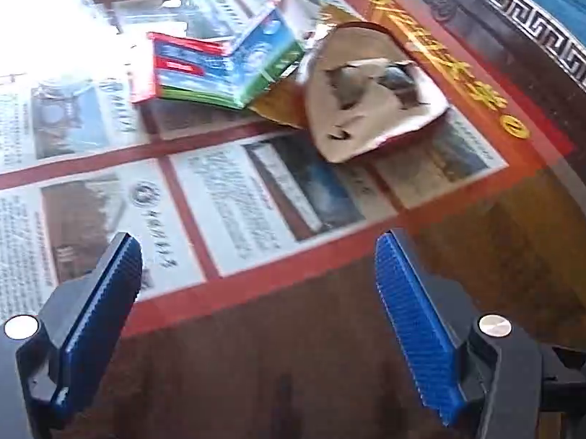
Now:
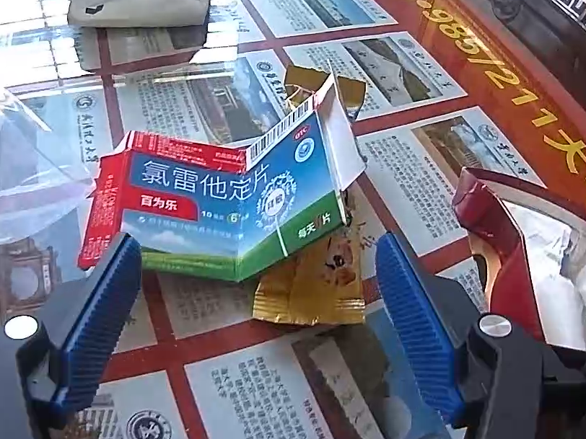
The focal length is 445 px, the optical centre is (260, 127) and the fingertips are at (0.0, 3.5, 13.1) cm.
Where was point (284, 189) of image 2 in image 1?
[262, 50]
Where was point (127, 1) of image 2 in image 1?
out of view
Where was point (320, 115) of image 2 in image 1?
[280, 7]
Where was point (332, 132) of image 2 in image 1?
[290, 15]
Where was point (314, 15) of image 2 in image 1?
out of view
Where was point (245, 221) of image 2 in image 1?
[234, 77]
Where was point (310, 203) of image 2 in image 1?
[284, 49]
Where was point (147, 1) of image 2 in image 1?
out of view
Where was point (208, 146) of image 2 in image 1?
[196, 41]
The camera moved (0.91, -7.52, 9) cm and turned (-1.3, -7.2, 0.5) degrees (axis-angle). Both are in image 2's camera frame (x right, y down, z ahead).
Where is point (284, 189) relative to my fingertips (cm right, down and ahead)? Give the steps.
In image 1: (262, 50)
Lens distortion: small
With the camera's turn undone = (262, 50) rotated by (1.3, 7.2, -0.5) degrees = (318, 39)
Disparity in y = 39 - 189 = -150 px
Pixels from centre = 39 - 127 = -88 px
Depth = (focal length * move down - pixels from centre * move ahead) / disparity = (445 * (-7.52) - (-88) * 9) / (-150) = (-3346.4 - (-792)) / (-150) = -2554.4 / (-150) = 17.0 cm
Right of the camera = (x - centre x) * depth / focal length = (284 - 260) * 17.0 / 445 = 0.9 cm
Down from the camera = (y - centre y) * depth / focal length = (189 - 127) * 17.0 / 445 = 2.4 cm
Offset = (right, down, depth) - fingertips = (0.9, 2.4, 17.0) - (0.0, 3.5, 13.1) = (0.9, -1.1, 3.9) cm
Is that point where the fingertips would close? no
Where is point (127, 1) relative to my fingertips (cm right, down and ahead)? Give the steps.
In image 1: out of view, so can't triangulate
Depth by eye: about 26.2 cm
Right of the camera: about -8.3 cm
Down from the camera: about -7.9 cm
Offset = (right, down, depth) - fingertips = (-8.3, -7.9, 26.2) - (0.0, 3.5, 13.1) = (-8.3, -11.4, 13.1) cm
Is that point where the fingertips would close? no
